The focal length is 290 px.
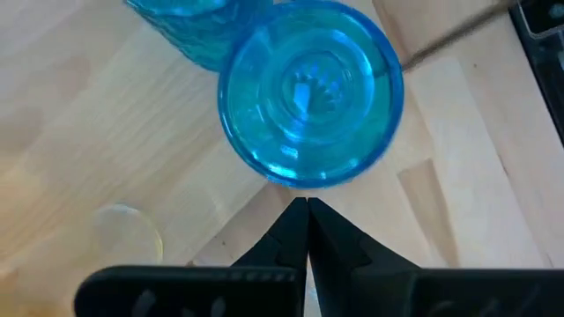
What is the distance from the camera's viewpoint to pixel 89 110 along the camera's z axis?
17.9 centimetres

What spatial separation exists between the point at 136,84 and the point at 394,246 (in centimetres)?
22.8

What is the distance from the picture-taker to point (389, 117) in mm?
102

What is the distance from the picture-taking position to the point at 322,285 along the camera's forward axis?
0.082 meters

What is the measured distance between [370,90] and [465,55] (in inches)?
7.13

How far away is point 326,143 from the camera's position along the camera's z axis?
107 mm

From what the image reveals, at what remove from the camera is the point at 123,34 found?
0.175 m

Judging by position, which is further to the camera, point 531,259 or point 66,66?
point 531,259

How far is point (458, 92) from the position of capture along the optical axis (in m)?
0.227

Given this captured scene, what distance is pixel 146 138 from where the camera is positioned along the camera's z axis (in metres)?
0.181

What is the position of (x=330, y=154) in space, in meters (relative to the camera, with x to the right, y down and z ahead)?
(0.018, -0.002, 0.109)

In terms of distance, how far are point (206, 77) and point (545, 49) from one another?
25.9 centimetres

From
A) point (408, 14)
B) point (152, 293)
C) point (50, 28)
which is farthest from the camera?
point (408, 14)

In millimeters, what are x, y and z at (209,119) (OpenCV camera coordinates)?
(-47, -26, 181)

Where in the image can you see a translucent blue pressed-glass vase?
(308,92)

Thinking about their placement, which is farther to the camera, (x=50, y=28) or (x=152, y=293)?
(x=50, y=28)

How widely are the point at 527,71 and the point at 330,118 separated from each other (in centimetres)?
22.4

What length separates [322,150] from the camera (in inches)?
4.28
